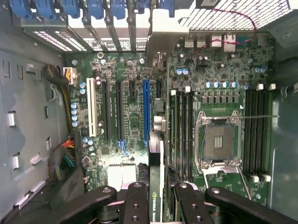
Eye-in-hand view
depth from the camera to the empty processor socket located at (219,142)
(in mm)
297

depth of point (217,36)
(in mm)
252

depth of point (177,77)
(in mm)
283

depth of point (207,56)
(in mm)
281

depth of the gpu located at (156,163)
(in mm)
132

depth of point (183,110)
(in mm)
286

